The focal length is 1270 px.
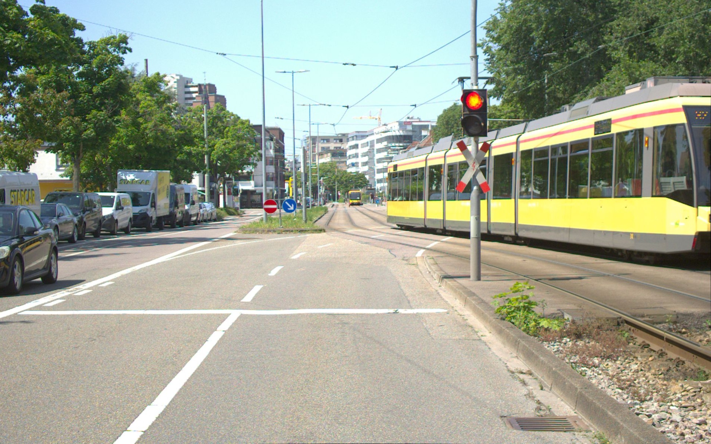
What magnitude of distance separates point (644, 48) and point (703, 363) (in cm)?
4978

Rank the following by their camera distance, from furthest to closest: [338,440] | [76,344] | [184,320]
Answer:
[184,320]
[76,344]
[338,440]

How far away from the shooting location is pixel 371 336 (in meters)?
13.9

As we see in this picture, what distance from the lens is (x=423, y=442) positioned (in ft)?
26.1

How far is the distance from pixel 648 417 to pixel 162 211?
56828mm

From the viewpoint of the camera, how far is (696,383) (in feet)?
34.2

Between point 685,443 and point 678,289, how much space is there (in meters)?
10.8

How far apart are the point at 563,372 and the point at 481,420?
1.58m

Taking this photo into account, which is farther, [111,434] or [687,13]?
[687,13]

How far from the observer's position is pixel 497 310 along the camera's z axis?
15.3m

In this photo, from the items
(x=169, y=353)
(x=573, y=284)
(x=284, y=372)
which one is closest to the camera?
(x=284, y=372)

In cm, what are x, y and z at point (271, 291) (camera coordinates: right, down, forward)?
(-127, 115, 1993)

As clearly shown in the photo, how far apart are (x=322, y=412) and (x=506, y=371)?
2.88 meters

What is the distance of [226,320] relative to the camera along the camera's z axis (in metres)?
15.5

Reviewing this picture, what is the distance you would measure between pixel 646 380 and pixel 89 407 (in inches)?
185

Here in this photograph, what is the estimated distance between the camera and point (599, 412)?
8.56 metres

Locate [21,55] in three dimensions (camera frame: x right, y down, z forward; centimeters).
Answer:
(-1089, -527, 4162)

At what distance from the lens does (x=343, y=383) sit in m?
10.4

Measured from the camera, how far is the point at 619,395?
9634 mm

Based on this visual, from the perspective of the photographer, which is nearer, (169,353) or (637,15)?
(169,353)

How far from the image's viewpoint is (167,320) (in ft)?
51.1

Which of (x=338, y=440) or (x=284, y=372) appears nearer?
(x=338, y=440)

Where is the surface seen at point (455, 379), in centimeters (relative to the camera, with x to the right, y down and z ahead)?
(86, 135, 1068)
